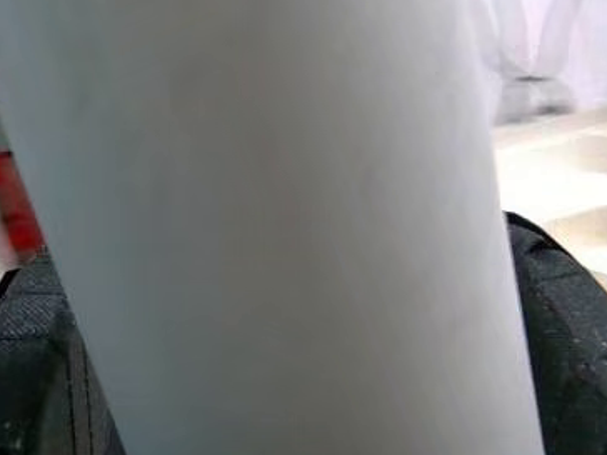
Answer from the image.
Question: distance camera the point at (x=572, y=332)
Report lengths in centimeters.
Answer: It's 7.3 cm away.

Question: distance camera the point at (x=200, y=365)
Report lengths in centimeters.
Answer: It's 5.7 cm away.

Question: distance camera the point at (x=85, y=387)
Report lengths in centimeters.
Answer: It's 7.2 cm away.

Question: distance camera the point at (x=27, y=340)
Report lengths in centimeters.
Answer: It's 6.8 cm away.

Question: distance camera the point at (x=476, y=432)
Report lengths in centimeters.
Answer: It's 6.1 cm away.

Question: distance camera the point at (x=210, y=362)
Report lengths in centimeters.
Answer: It's 5.6 cm away.

